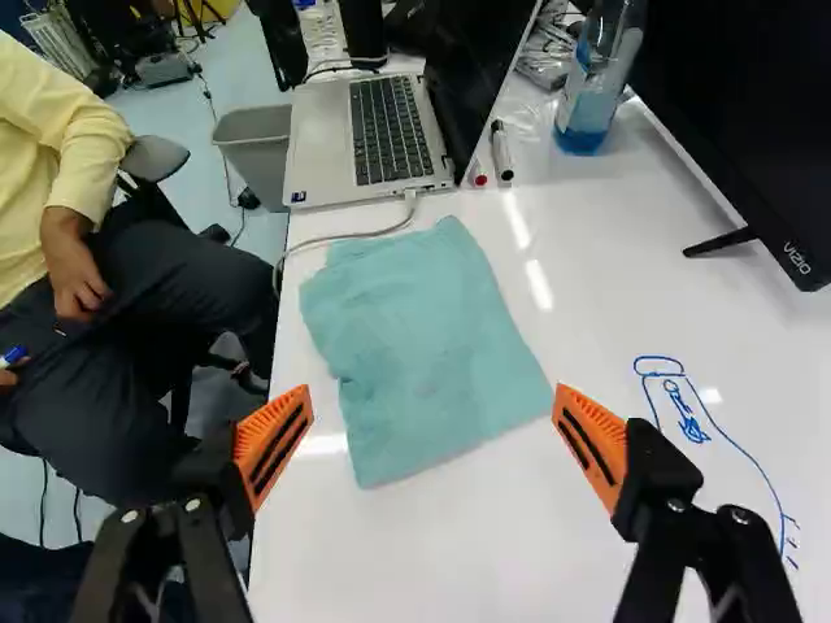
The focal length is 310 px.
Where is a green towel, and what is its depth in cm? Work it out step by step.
Location: (423, 344)
Edges: (332, 375), (506, 309)
Span in the image = sqrt((506 - 332)^2 + (375 - 309)^2) = 186 px
True span ≈ 17.0 cm
Distance = focal length * true span / span in the image = 310 * 17.0 / 186 = 28.3 cm
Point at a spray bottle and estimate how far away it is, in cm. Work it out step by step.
Location: (597, 86)
Edges: (573, 64), (626, 83)
Span in the image = sqrt((626 - 573)^2 + (83 - 64)^2) = 56 px
True span ≈ 6.6 cm
Distance = focal length * true span / span in the image = 310 * 6.6 / 56 = 36.5 cm
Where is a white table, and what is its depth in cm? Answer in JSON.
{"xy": [429, 571], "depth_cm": 21.5}
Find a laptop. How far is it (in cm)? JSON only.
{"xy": [375, 135], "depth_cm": 45.6}
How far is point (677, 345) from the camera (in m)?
0.290
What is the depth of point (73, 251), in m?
0.499
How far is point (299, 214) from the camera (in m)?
0.397
